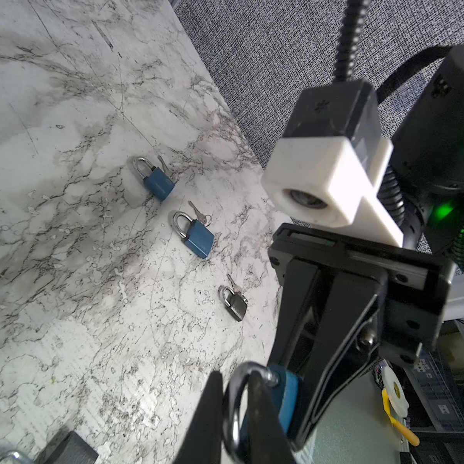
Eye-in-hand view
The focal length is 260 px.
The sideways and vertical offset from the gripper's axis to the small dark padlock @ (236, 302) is 0.3 inches to the right and 6.7 inches down.
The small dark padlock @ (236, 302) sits 11.9 inches from the gripper's fingertips.
